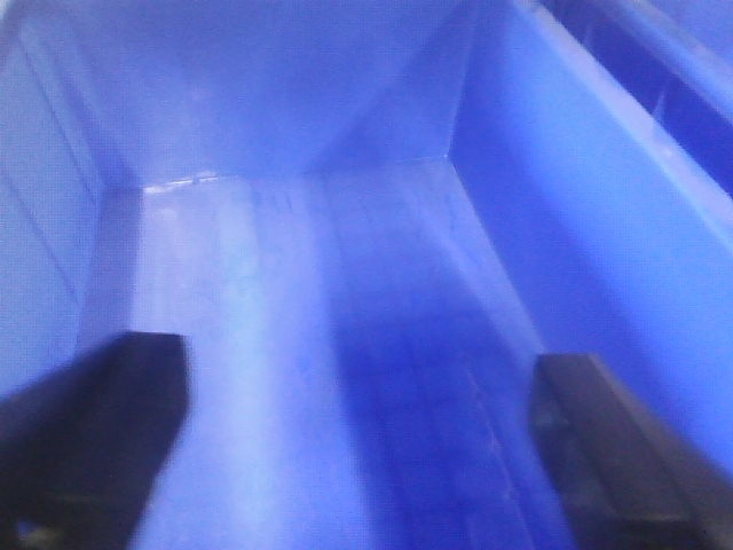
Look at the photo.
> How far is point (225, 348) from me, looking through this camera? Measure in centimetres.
37.4cm
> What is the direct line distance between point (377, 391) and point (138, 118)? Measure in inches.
10.3in
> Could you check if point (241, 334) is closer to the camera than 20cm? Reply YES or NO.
NO
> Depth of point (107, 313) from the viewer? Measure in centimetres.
39.1cm
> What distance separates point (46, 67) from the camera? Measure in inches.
14.5in
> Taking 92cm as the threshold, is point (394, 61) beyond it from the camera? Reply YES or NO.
NO
